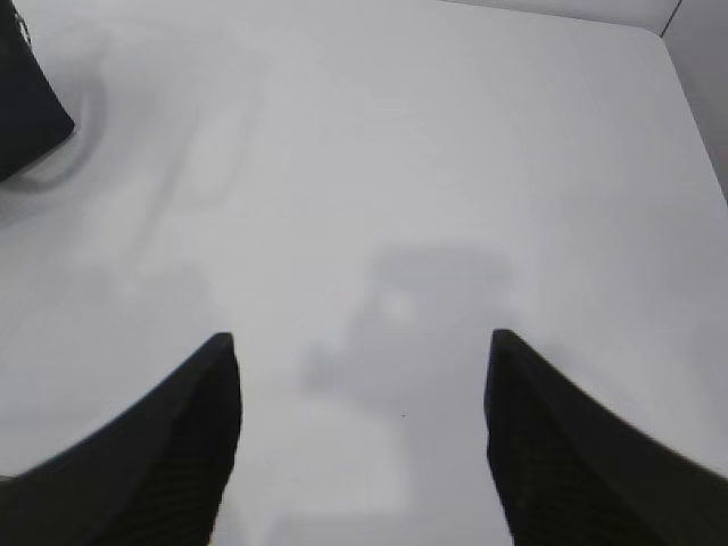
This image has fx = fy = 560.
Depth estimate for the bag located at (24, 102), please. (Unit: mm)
The depth of the bag located at (24, 102) is 419mm.

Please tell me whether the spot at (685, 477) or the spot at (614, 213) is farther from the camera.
As for the spot at (685, 477) and the spot at (614, 213), the farther away is the spot at (614, 213).

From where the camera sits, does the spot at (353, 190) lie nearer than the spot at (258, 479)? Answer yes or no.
No

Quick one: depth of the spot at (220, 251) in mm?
The estimated depth of the spot at (220, 251) from the camera is 409mm.

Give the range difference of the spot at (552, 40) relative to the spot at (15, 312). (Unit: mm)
The distance from the camera to the spot at (552, 40) minus the distance to the spot at (15, 312) comes out to 241mm.

